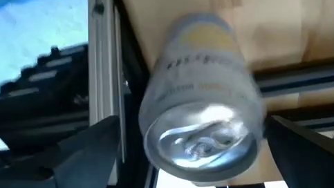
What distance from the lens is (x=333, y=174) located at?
6.8 centimetres

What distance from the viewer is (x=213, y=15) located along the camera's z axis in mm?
185

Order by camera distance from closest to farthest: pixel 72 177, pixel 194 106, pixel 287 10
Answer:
pixel 72 177
pixel 194 106
pixel 287 10

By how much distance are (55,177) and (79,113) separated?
0.764 ft

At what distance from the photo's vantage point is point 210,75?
11.5 cm

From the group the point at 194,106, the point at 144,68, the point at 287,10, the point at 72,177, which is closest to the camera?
the point at 72,177

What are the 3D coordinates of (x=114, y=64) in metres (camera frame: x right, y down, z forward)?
(-0.042, -0.024, 0.184)

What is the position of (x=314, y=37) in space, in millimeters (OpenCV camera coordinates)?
(128, -49, 186)

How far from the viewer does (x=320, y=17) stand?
17.7 centimetres

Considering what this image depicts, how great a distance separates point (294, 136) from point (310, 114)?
0.164 meters

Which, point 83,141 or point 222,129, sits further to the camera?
point 222,129

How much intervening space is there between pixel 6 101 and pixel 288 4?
33.3 cm

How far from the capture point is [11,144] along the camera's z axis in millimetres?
310

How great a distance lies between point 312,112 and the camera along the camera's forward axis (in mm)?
219

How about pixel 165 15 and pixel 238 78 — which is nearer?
pixel 238 78

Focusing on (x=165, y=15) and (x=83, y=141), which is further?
(x=165, y=15)

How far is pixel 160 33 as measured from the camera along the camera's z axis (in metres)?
0.203

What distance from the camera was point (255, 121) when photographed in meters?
0.106

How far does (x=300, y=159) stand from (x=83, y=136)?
0.080 m

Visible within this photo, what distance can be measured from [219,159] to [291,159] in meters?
0.036

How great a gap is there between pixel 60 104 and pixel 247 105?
0.247 meters

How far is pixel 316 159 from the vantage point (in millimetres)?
74

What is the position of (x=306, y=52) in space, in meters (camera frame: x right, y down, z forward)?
(0.126, -0.038, 0.195)
